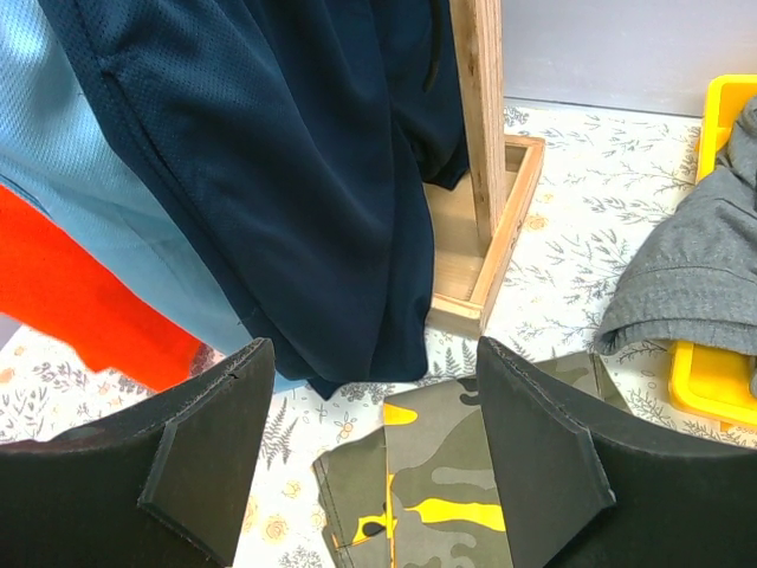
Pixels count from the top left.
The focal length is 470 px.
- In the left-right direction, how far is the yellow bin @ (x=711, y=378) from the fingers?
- right by 29.8 centimeters
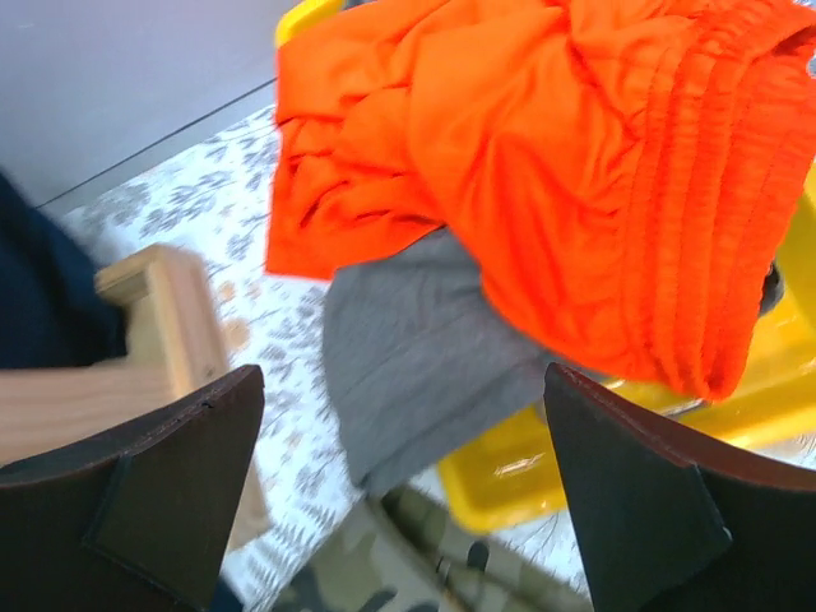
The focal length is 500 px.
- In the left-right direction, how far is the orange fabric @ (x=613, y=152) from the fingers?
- right by 10.7 centimeters
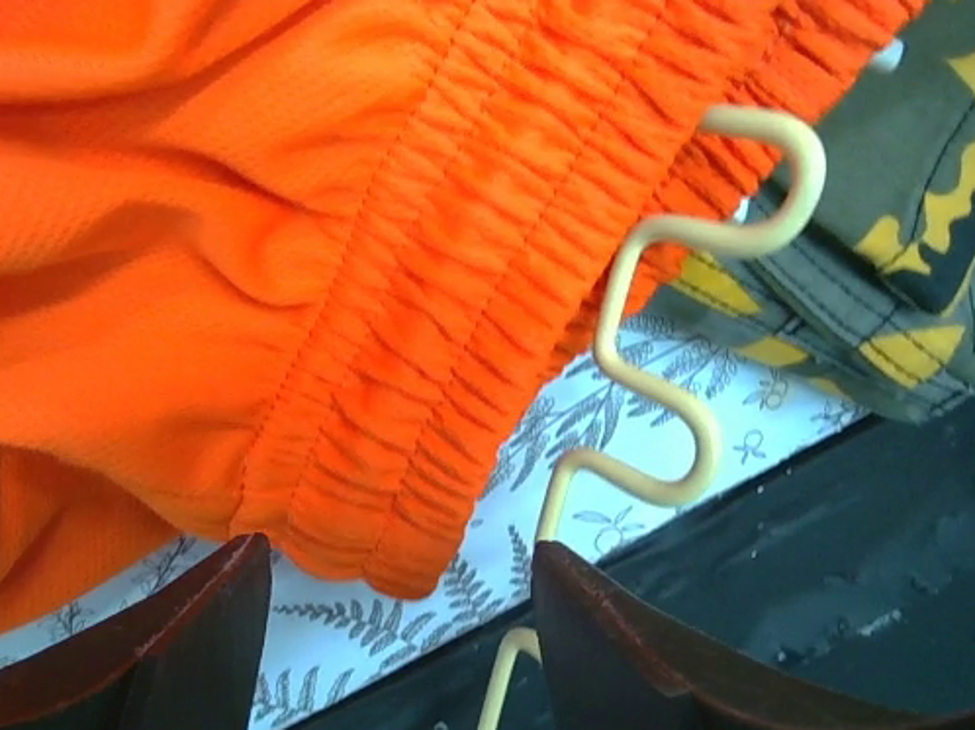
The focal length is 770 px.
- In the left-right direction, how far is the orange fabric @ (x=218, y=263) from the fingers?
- left by 3.2 centimeters
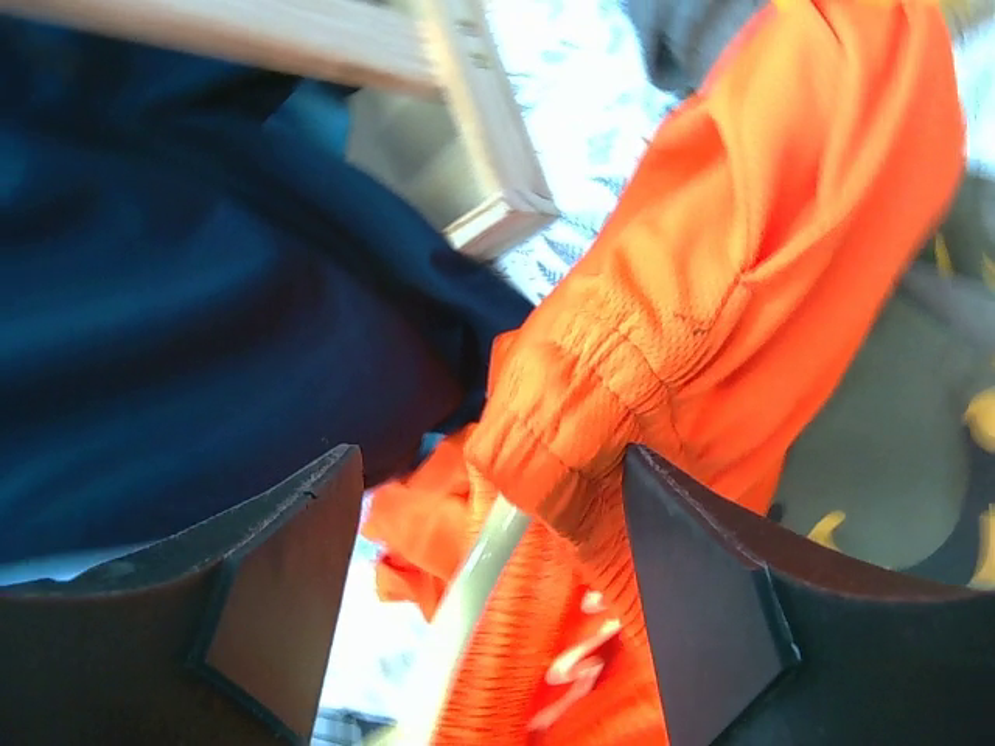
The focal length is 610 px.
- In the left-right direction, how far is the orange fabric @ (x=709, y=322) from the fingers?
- right by 4.8 centimeters
